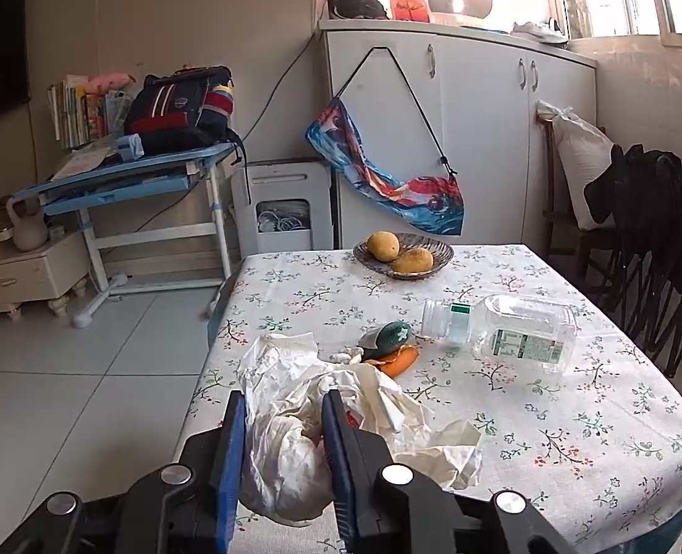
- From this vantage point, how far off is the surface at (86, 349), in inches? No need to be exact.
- Estimated at 42 in.
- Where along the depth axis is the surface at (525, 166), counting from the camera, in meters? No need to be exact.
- 1.38 m from the camera.
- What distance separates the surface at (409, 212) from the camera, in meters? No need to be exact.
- Its depth is about 1.34 m.
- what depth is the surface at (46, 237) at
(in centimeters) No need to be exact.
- It's roughly 122 cm from the lens.
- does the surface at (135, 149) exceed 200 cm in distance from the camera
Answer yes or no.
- No
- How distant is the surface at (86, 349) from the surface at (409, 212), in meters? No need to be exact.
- It's about 1.24 m.
